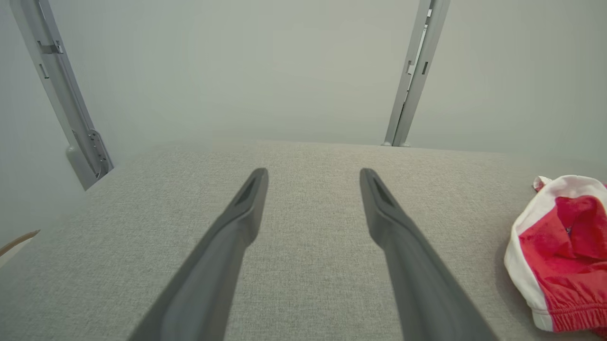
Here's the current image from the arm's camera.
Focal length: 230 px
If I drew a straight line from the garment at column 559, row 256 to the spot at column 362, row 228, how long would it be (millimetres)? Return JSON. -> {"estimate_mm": 202}
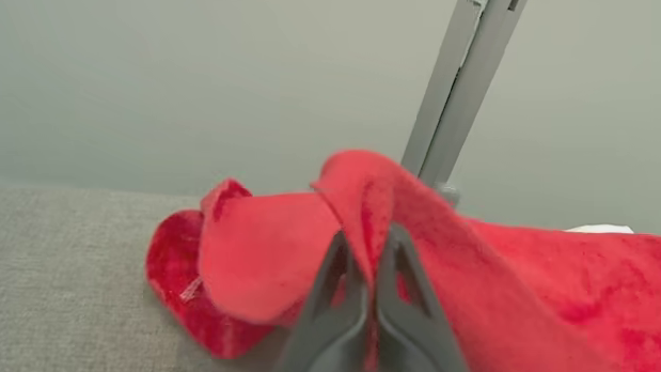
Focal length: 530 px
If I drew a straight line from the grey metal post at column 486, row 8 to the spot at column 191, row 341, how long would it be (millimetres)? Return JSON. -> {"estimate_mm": 479}
